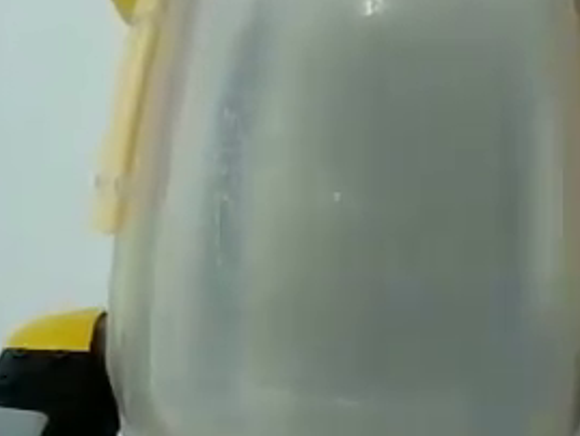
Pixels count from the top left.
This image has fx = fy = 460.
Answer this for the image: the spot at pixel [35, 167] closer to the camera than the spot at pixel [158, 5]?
no

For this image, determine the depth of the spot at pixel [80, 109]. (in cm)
It's about 18.4 cm away.

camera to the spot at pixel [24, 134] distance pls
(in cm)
Roughly 18.9 cm from the viewpoint.

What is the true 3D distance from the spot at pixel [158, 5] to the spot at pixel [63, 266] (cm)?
About 12.1 cm, straight-line.

